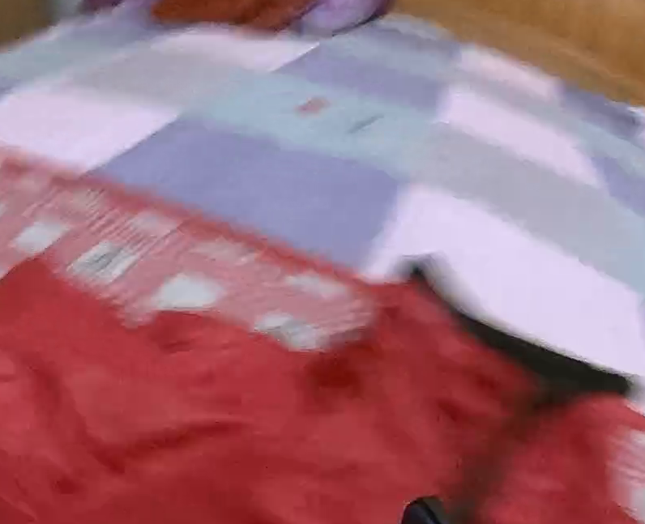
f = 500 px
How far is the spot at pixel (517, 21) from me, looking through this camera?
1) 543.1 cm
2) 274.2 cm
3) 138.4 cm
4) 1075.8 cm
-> 3) 138.4 cm
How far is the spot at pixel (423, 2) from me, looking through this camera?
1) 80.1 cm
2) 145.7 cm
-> 2) 145.7 cm
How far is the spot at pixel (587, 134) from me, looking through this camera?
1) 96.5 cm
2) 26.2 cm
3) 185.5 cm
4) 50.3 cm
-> 1) 96.5 cm
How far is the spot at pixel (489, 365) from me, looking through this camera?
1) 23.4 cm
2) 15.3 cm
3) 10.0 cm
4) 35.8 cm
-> 1) 23.4 cm
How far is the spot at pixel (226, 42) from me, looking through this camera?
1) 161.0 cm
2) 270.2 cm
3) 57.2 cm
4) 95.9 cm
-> 4) 95.9 cm
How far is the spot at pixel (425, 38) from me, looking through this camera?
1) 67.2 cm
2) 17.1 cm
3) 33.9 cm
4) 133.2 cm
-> 4) 133.2 cm
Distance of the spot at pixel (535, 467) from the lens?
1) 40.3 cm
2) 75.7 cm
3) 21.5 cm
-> 3) 21.5 cm
